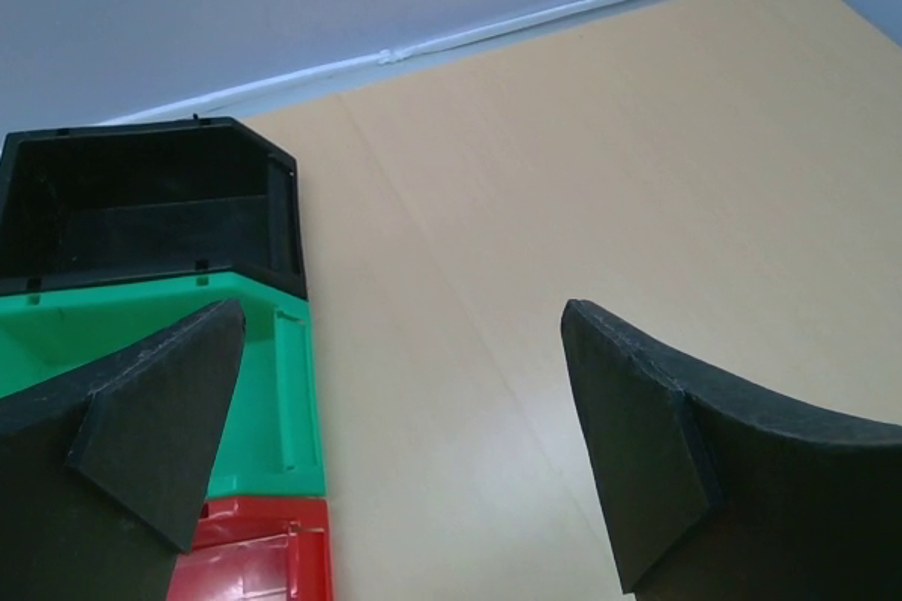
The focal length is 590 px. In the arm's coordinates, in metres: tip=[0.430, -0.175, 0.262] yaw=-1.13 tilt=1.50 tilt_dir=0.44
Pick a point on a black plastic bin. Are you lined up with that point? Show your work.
Black plastic bin: at (94, 207)
Spot straight below the gripper: (382, 511)
Gap right in the image ≈ -0.222 m
Gap up in the image ≈ 0.201 m
Image right, in the arm's axes = (cos(yaw), sin(yaw)) = (cos(-1.13), sin(-1.13)) = (0.427, -0.904)
Image up, in the arm's axes = (-sin(yaw), cos(yaw)) = (0.904, 0.427)
Move = gap right · image right + gap up · image up = -0.222 · (0.427, -0.904) + 0.201 · (0.904, 0.427) = (0.087, 0.287) m
New position = tip + move = (0.430, -0.175) + (0.087, 0.287) = (0.517, 0.112) m
Length of the move = √(0.087² + 0.287²) = 0.300 m
Lined up (within 0.02 m)? 0.300 ≥ 0.02, so no
